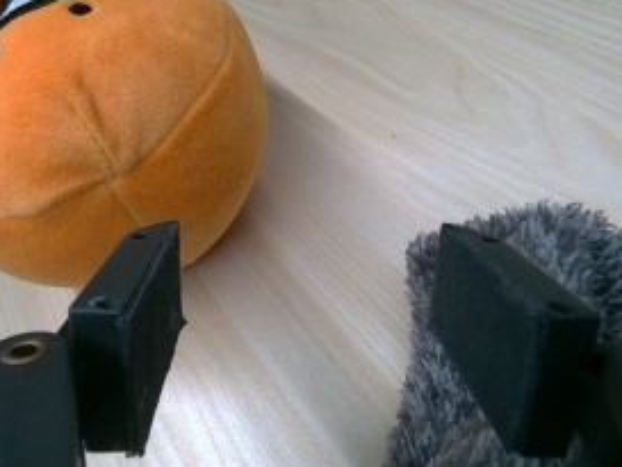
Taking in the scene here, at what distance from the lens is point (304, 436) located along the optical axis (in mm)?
155

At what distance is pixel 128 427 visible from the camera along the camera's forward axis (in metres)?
0.069

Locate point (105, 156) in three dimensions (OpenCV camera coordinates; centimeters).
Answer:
(-5.3, -2.0, 12.3)

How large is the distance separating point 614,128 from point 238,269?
0.487ft

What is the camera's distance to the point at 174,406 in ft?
0.552

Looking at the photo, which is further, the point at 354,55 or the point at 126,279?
the point at 354,55

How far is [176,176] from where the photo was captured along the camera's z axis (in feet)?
0.446

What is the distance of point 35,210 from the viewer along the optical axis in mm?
122

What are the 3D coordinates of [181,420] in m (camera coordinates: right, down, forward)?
(-0.044, 0.063, 0.165)

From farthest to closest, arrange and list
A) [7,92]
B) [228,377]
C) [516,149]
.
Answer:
[516,149], [228,377], [7,92]

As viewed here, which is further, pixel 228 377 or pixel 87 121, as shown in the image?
pixel 228 377

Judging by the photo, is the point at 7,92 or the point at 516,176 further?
the point at 516,176

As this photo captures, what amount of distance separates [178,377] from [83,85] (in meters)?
0.105

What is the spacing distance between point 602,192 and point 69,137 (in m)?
0.171

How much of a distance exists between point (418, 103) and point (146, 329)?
0.176m

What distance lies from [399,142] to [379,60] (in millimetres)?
55

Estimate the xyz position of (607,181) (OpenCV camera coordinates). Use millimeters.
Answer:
(101, -18, 180)

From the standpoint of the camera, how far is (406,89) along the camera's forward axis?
0.226 metres

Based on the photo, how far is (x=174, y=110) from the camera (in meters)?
0.130

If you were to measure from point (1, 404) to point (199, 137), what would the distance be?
0.096 m

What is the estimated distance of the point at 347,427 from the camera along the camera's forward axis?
154mm

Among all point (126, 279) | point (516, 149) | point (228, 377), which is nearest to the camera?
point (126, 279)

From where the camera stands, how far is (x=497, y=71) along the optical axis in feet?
0.720
